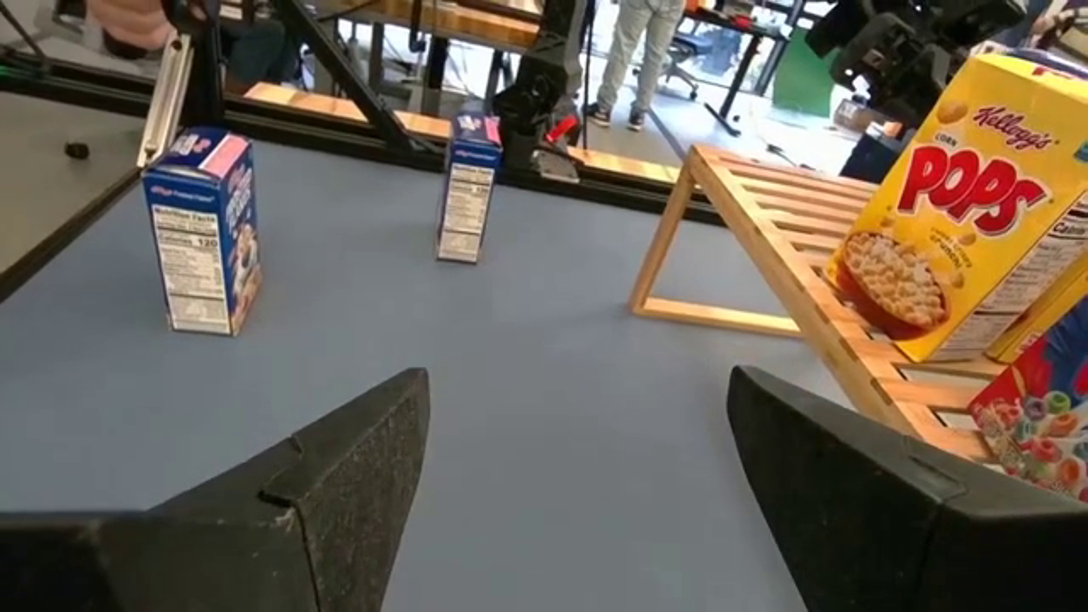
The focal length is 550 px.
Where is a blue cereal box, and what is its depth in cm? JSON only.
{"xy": [198, 179], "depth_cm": 32.2}
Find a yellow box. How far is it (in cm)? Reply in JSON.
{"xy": [969, 235], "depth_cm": 23.7}
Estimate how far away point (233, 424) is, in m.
0.338
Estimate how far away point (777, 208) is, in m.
0.383
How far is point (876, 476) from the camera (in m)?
0.067
